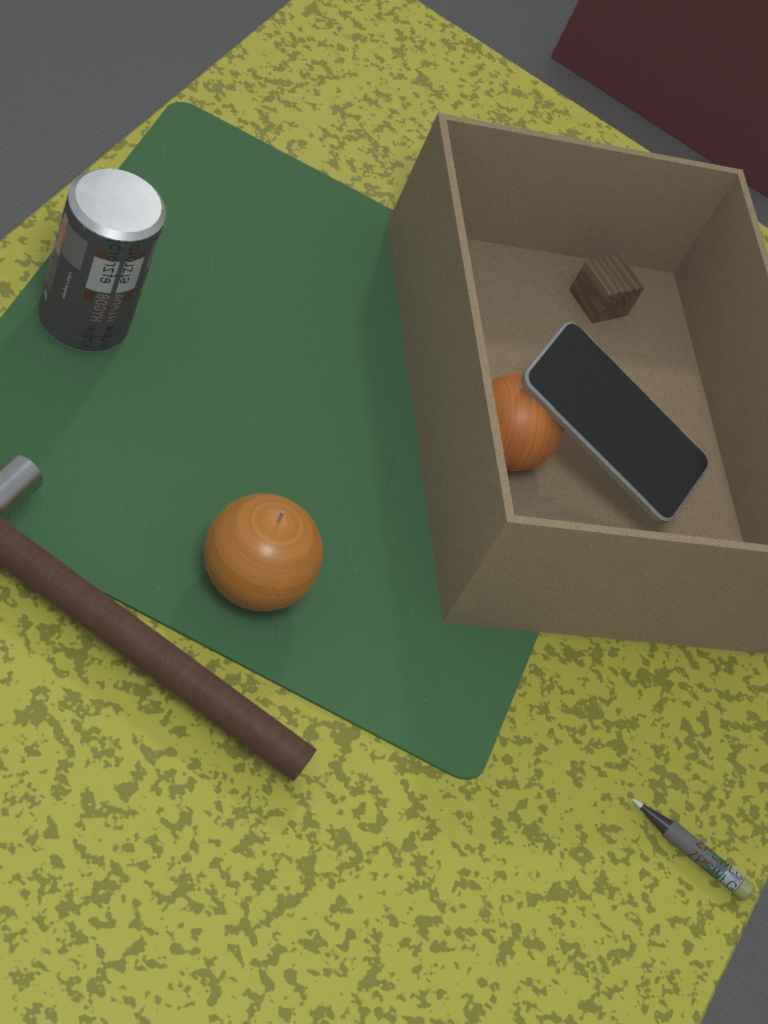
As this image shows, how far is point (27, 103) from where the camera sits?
2.578m

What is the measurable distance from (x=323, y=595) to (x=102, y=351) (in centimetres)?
24.1

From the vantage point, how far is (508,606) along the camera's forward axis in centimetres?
126.9

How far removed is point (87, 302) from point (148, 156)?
227mm

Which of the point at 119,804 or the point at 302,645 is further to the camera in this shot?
the point at 302,645

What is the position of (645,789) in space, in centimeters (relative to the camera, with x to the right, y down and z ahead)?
(17.5, 18.6, 125.3)

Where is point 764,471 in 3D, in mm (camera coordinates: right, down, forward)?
(284, -30, 1392)

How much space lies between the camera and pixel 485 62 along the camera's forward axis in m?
1.669

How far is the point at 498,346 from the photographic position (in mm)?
1451

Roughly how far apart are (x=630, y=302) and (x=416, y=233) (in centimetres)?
19.5

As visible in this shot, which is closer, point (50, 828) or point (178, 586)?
point (50, 828)

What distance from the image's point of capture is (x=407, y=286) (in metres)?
1.431

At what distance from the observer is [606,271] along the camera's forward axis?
4.879ft

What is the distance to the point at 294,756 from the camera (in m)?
1.148

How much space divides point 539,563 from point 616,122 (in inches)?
74.58

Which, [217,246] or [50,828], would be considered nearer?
[50,828]

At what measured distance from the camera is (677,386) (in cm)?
149.0
